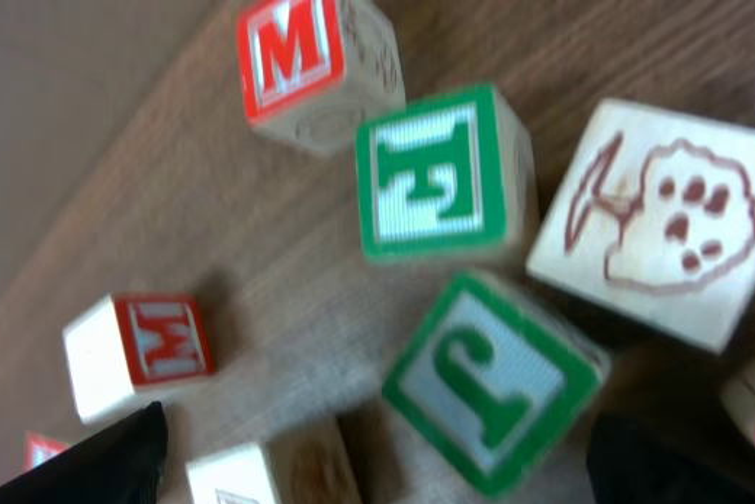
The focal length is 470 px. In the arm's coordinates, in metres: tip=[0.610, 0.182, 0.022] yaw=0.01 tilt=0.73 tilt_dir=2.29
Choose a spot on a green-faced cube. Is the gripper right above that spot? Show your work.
Green-faced cube: pixel (500, 375)
Going straight down, the gripper lands at: (434, 407)
Error right in the image ~ 0.026 m
Error up in the image ~ 0.014 m
Image right, in the arm's axes = (cos(yaw), sin(yaw)) = (cos(0.01), sin(0.01)) = (1.000, 0.010)
Image up, in the arm's axes = (-sin(yaw), cos(yaw)) = (-0.010, 1.000)
Move = error right * image right + error up * image up = 0.026 * (1.000, 0.010) + 0.014 * (-0.010, 1.000) = (0.026, 0.014) m
Goal = tip + move = (0.610, 0.182) + (0.026, 0.014) = (0.636, 0.196) m
Length of the move = sqrt(0.026**2 + 0.014**2) = 0.030 m
Lined up (within 0.02 m)? 0.030 >= 0.02, so no
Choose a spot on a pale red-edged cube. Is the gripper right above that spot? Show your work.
Pale red-edged cube: pixel (138, 353)
Going straight down, the gripper lands at: (434, 407)
Error right in the image ~ -0.084 m
Error up in the image ~ 0.011 m
Image right, in the arm's axes = (cos(yaw), sin(yaw)) = (cos(0.01), sin(0.01)) = (1.000, 0.010)
Image up, in the arm's axes = (-sin(yaw), cos(yaw)) = (-0.010, 1.000)
Move = error right * image right + error up * image up = -0.084 * (1.000, 0.010) + 0.011 * (-0.010, 1.000) = (-0.084, 0.010) m
Goal = tip + move = (0.610, 0.182) + (-0.084, 0.010) = (0.526, 0.192) m
Length of the move = sqrt((-0.084)**2 + 0.010**2) = 0.085 m
Lined up (within 0.02 m)? 0.085 >= 0.02, so no
